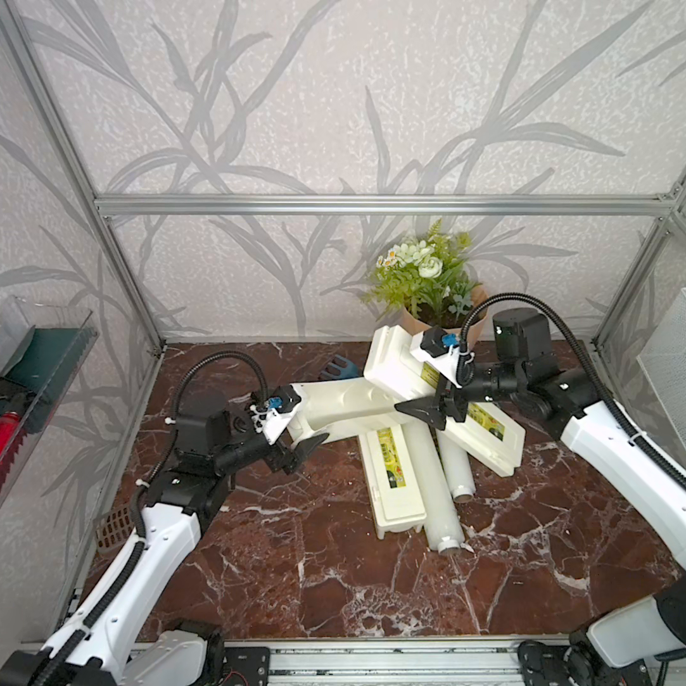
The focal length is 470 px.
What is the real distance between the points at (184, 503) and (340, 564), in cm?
41.0
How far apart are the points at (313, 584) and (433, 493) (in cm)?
27.8
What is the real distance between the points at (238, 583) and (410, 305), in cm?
64.9
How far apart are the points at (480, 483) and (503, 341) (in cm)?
45.8
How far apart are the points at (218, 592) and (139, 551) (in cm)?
39.6
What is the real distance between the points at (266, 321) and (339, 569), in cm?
65.9
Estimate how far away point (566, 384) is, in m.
0.56
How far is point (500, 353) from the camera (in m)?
0.61
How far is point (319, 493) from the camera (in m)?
0.96
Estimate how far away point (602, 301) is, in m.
1.18
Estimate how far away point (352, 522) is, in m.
0.92
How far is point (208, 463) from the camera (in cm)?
59.7
